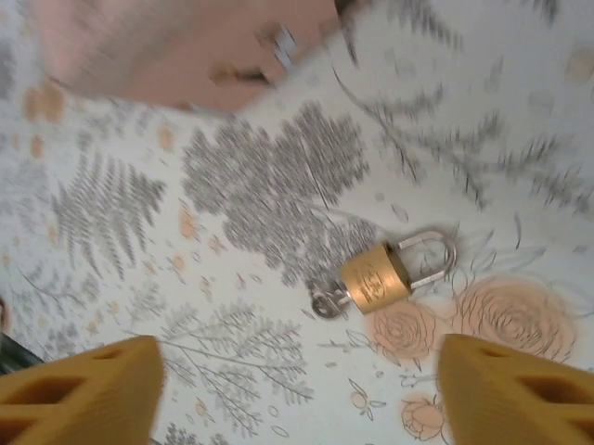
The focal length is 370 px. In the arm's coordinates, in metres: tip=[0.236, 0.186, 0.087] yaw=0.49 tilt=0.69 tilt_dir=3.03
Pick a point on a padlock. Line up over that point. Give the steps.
Padlock: pixel (375, 278)
Going straight down, the gripper lands at: (391, 294)
Offset right in the picture: about -0.007 m
Offset up in the picture: about 0.006 m
Picture right, in the arm's axes = (cos(yaw), sin(yaw)) = (cos(0.49), sin(0.49)) = (0.882, 0.471)
Picture up, in the arm's axes = (-sin(yaw), cos(yaw)) = (-0.471, 0.882)
Move = offset right * picture right + offset up * picture up = -0.007 * (0.882, 0.471) + 0.006 * (-0.471, 0.882) = (-0.009, 0.002) m
New position = tip + move = (0.236, 0.186) + (-0.009, 0.002) = (0.227, 0.188) m
Distance to move = sqrt((-0.009)^2 + 0.002^2) = 0.009 m
Lined up before the move (within 0.02 m)? 0.009 < 0.02, so yes
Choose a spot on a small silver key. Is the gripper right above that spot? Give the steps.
Small silver key: pixel (328, 300)
Going straight down, the gripper lands at: (391, 294)
Offset right in the picture: about -0.037 m
Offset up in the picture: about -0.012 m
Picture right, in the arm's axes = (cos(yaw), sin(yaw)) = (cos(0.49), sin(0.49)) = (0.882, 0.471)
Picture up, in the arm's axes = (-sin(yaw), cos(yaw)) = (-0.471, 0.882)
Move = offset right * picture right + offset up * picture up = -0.037 * (0.882, 0.471) + (-0.012) * (-0.471, 0.882) = (-0.027, -0.028) m
New position = tip + move = (0.236, 0.186) + (-0.027, -0.028) = (0.209, 0.158) m
Distance to move = sqrt((-0.027)^2 + (-0.028)^2) = 0.039 m
Lined up (within 0.02 m)? 0.039 >= 0.02, so no
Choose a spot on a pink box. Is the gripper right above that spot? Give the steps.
Pink box: pixel (186, 47)
Going straight down, the gripper lands at: (391, 294)
Offset right in the picture: about -0.061 m
Offset up in the picture: about 0.095 m
Picture right, in the arm's axes = (cos(yaw), sin(yaw)) = (cos(0.49), sin(0.49)) = (0.882, 0.471)
Picture up, in the arm's axes = (-sin(yaw), cos(yaw)) = (-0.471, 0.882)
Move = offset right * picture right + offset up * picture up = -0.061 * (0.882, 0.471) + 0.095 * (-0.471, 0.882) = (-0.099, 0.055) m
New position = tip + move = (0.236, 0.186) + (-0.099, 0.055) = (0.137, 0.241) m
Distance to move = sqrt((-0.099)^2 + 0.055^2) = 0.113 m
Lined up (within 0.02 m)? 0.113 >= 0.02, so no
